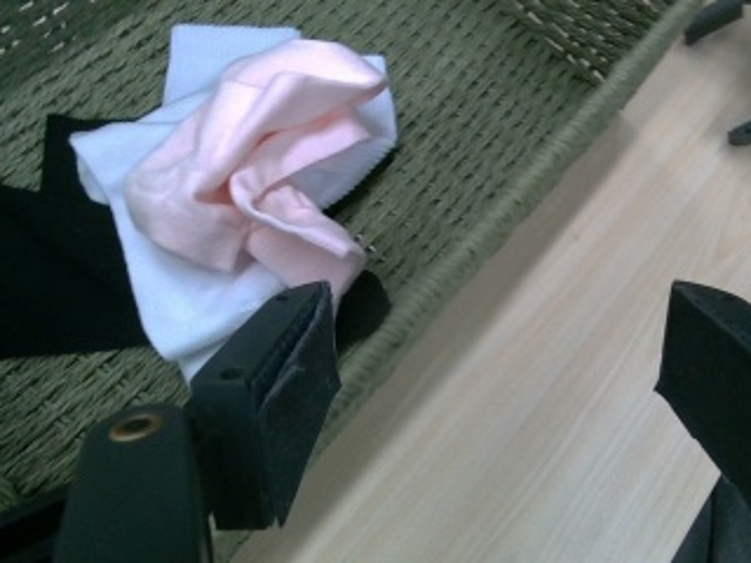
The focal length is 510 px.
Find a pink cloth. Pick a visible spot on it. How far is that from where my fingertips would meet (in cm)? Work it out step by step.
Where the fingertips would meet: at (494, 315), depth ≈ 11.4 cm
Pink cloth: at (221, 207), depth ≈ 20.9 cm
Ahead = object depth − fingertip depth = 20.9 − 11.4 = 9.5 cm
Right of the fingertips ≈ -10.4 cm
Down from the fingertips ≈ -3.8 cm
Total distance = √(ahead² + right² + down²) = √(9.5² + (-10.4)² + (-3.8)²) = 14.6 cm
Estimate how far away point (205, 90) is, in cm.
25.5
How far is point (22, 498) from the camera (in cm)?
21.0
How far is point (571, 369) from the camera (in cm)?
28.8
